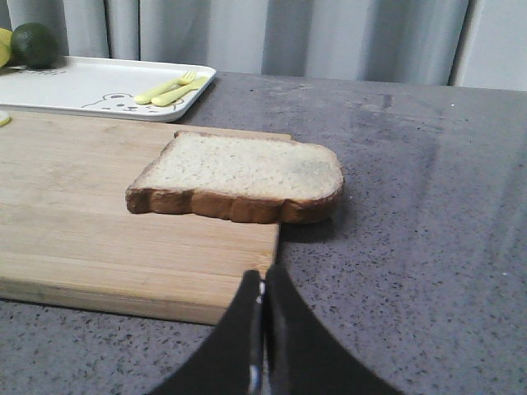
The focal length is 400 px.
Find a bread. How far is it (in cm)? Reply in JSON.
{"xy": [218, 176], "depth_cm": 27.5}
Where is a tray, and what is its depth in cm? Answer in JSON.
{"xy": [94, 86], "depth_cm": 56.4}
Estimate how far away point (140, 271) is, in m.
0.210
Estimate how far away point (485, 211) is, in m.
0.315
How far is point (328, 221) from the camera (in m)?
0.291
